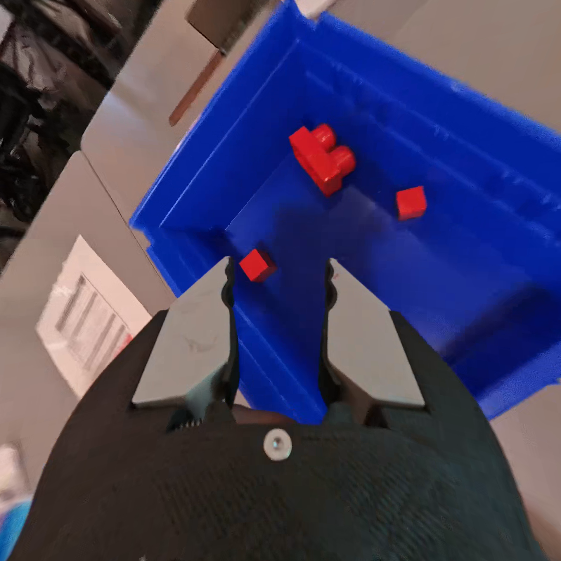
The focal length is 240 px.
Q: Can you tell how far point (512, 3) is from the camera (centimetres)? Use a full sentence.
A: Point (512, 3) is at a depth of 19.8 centimeters.
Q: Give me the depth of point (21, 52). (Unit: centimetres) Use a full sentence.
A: Point (21, 52) is at a depth of 207.1 centimeters.
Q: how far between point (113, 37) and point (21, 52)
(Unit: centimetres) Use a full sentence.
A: The distance from point (113, 37) to point (21, 52) is 123.9 centimeters.
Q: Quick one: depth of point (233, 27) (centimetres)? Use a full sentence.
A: Point (233, 27) has a depth from the camera of 30.8 centimeters.
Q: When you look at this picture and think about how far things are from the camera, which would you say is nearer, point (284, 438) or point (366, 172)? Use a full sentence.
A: In the comparison between point (284, 438) and point (366, 172), the closer to the camera is point (284, 438).
